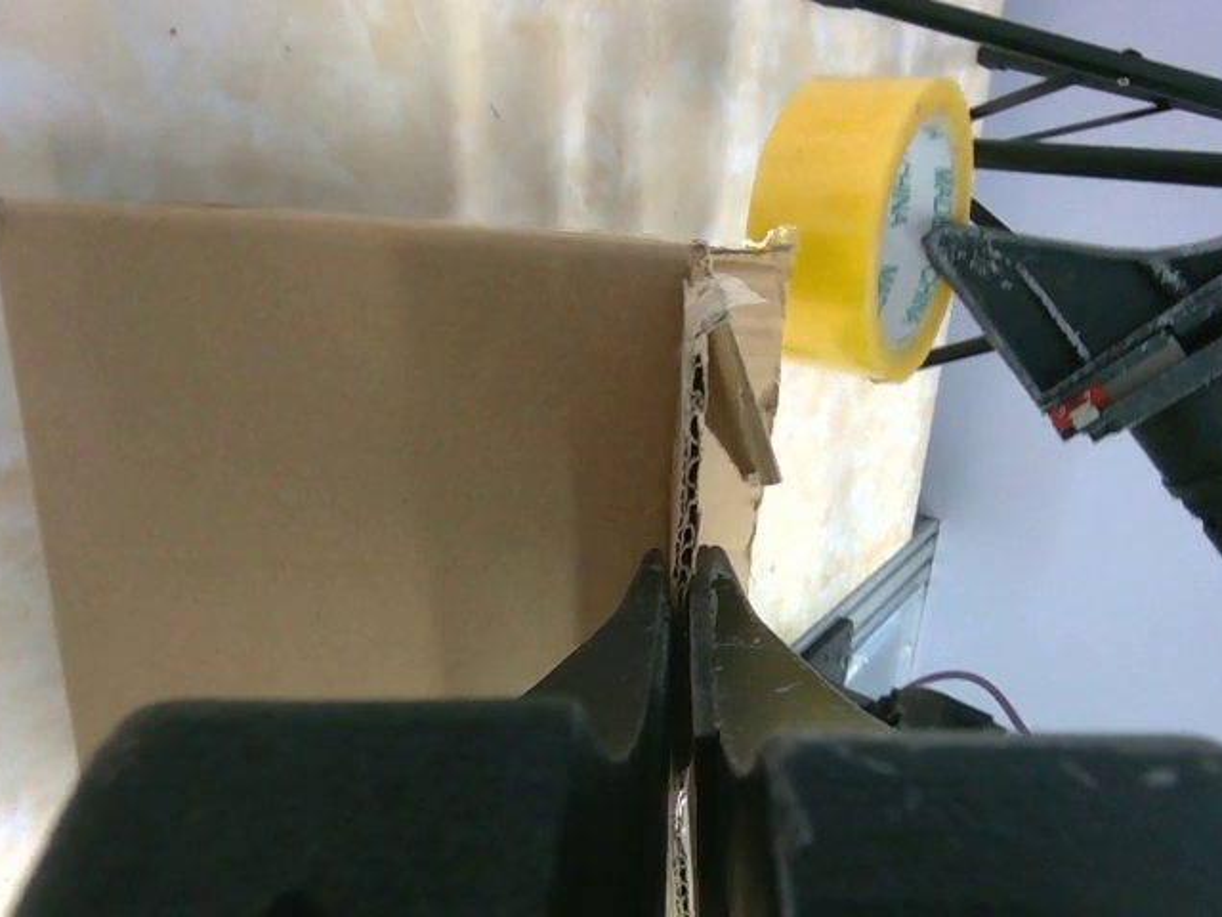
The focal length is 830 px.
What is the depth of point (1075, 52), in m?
0.399
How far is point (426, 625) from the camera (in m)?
0.159
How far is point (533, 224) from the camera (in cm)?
31.2
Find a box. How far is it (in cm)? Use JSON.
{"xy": [379, 421], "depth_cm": 15.1}
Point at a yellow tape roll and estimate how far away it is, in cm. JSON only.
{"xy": [862, 180], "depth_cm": 25.8}
